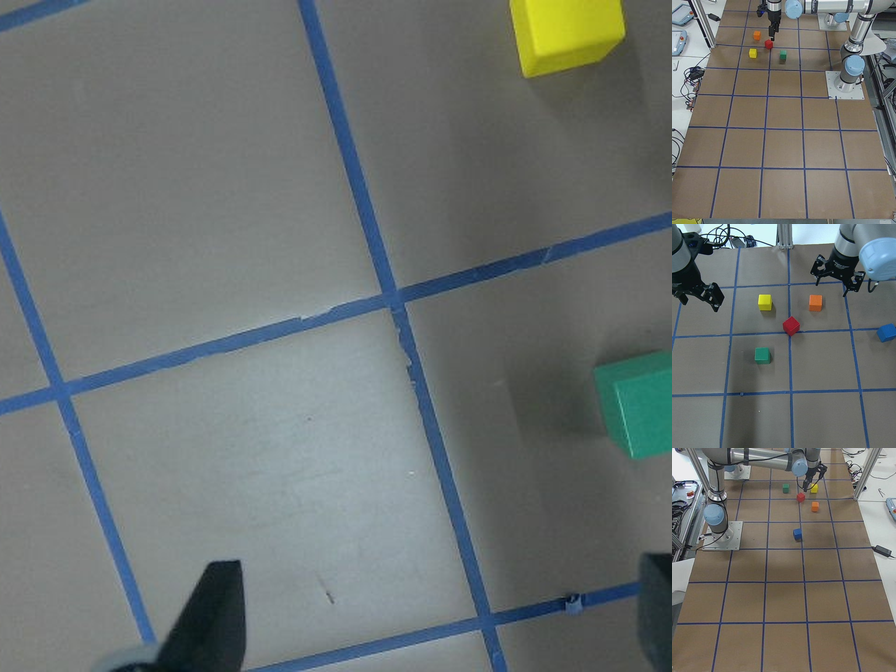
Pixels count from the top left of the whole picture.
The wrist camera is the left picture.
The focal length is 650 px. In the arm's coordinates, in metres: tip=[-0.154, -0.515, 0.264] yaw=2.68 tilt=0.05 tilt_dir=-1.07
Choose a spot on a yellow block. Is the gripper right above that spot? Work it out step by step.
Yellow block: pixel (570, 34)
Where the gripper would land: (425, 389)
Error right in the image ≈ 0.081 m
Error up in the image ≈ 0.203 m
Image right, in the arm's axes = (cos(yaw), sin(yaw)) = (cos(2.68), sin(2.68)) = (-0.895, 0.445)
Image up, in the arm's axes = (-sin(yaw), cos(yaw)) = (-0.445, -0.895)
Move = error right × image right + error up × image up = 0.081 × (-0.895, 0.445) + 0.203 × (-0.445, -0.895) = (-0.163, -0.146) m
New position = tip + move = (-0.154, -0.515) + (-0.163, -0.146) = (-0.317, -0.661) m
Distance to move = √((-0.163)² + (-0.146)²) = 0.219 m
Lined up (within 0.02 m)? 0.219 ≥ 0.02, so no
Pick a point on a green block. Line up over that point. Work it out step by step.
Green block: pixel (655, 406)
Where the gripper would land: (425, 389)
Error right in the image ≈ 0.134 m
Error up in the image ≈ -0.004 m
Image right, in the arm's axes = (cos(yaw), sin(yaw)) = (cos(2.68), sin(2.68)) = (-0.895, 0.445)
Image up, in the arm's axes = (-sin(yaw), cos(yaw)) = (-0.445, -0.895)
Move = error right × image right + error up × image up = 0.134 × (-0.895, 0.445) + (-0.004) × (-0.445, -0.895) = (-0.118, 0.063) m
New position = tip + move = (-0.154, -0.515) + (-0.118, 0.063) = (-0.272, -0.452) m
Distance to move = √((-0.118)² + 0.063²) = 0.134 m
Lined up before moving (within 0.02 m)? 0.134 ≥ 0.02, so no
